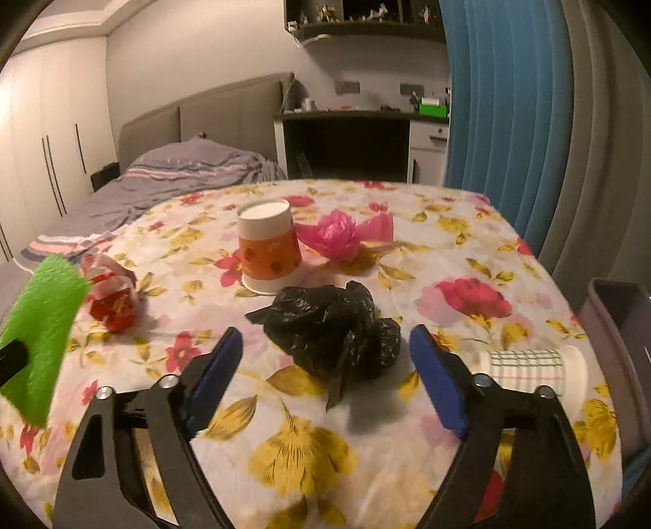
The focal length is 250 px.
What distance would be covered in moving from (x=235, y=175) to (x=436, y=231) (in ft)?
3.65

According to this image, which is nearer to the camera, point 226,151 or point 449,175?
point 449,175

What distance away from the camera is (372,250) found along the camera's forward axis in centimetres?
30.4

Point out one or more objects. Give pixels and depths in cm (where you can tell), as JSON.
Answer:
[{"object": "grey bin", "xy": [618, 346]}, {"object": "crumpled black plastic bag", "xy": [329, 325], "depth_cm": 14.2}, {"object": "white checked cup", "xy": [529, 366], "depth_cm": 9.9}, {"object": "upturned orange paper cup", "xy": [268, 243], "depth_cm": 22.4}, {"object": "red-and-white wrapper", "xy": [111, 293], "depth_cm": 18.0}, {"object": "pink plastic wad", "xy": [337, 236], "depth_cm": 25.3}]

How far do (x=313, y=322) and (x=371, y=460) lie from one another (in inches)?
3.79

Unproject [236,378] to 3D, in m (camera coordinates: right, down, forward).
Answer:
(-0.066, 0.085, 0.170)

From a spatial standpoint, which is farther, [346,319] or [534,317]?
[534,317]

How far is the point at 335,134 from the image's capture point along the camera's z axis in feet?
4.47

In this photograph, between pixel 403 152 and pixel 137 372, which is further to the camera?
pixel 403 152

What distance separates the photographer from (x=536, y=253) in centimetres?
41.8

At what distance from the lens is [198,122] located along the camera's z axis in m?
1.48

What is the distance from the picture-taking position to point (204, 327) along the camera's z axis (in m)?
0.21

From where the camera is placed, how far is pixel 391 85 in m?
1.37

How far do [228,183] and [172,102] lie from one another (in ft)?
4.66

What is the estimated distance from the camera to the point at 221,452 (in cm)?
12.1

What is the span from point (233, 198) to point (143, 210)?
0.58m

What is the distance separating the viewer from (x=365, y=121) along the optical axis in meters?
1.21

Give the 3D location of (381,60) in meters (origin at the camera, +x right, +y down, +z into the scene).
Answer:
(0.399, -1.431, 1.263)
